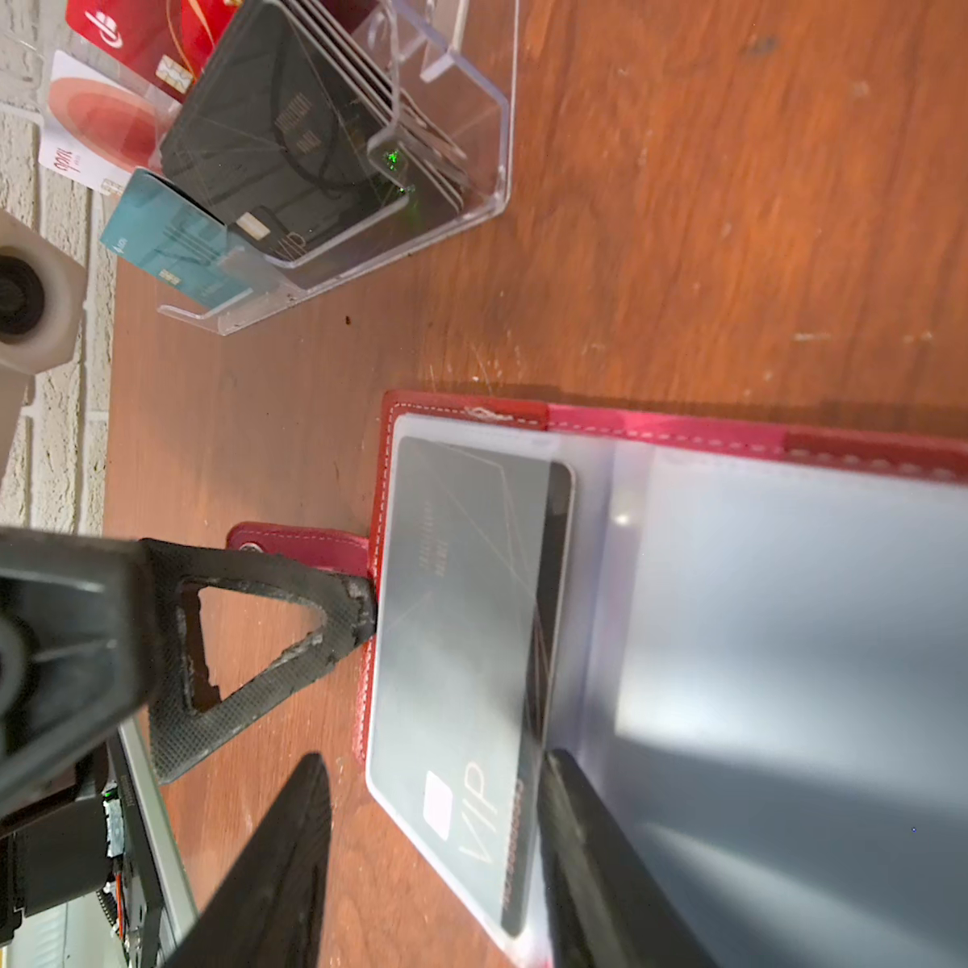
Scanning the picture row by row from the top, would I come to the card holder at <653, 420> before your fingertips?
Yes.
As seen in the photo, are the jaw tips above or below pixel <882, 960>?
In the photo, the jaw tips are above pixel <882, 960>.
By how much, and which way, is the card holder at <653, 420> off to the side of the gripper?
4.0 cm right to line up with the card holder at <653, 420>.
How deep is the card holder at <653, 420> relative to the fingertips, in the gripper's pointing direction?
2.6 cm.
